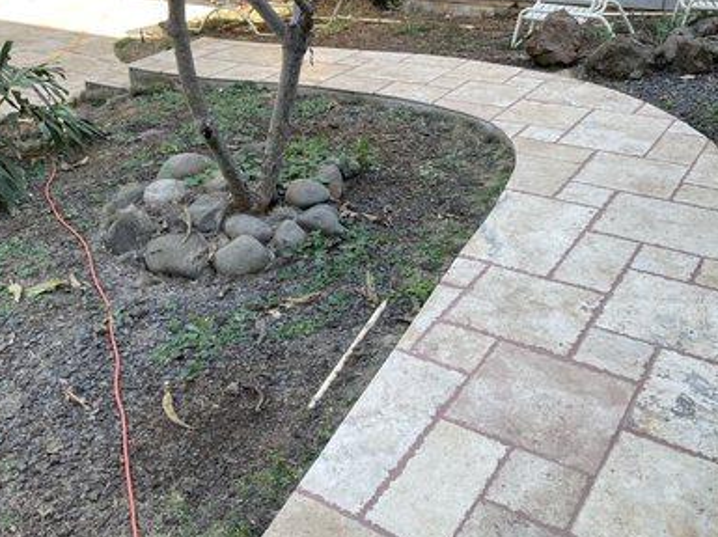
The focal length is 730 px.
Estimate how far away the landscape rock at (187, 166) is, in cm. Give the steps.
Opposite edges: (161, 166), (211, 166)
True span ≈ 22.7 cm
Span in the image = 211 - 161 = 50 px
Distance = focal length * true span / span in the image = 730 * 22.7 / 50 = 331.4 cm
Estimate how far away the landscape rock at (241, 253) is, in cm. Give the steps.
Opposite edges: (213, 256), (271, 256)
True span ≈ 21.5 cm
Span in the image = 271 - 213 = 58 px
Distance = focal length * true span / span in the image = 730 * 21.5 / 58 = 270.6 cm
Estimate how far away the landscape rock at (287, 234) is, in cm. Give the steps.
Opposite edges: (272, 237), (307, 237)
True span ≈ 13.5 cm
Span in the image = 307 - 272 = 35 px
Distance = focal length * true span / span in the image = 730 * 13.5 / 35 = 281.6 cm
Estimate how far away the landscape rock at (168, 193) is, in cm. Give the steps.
Opposite edges: (142, 193), (188, 193)
True span ≈ 19.3 cm
Span in the image = 188 - 142 = 46 px
Distance = focal length * true span / span in the image = 730 * 19.3 / 46 = 306.3 cm
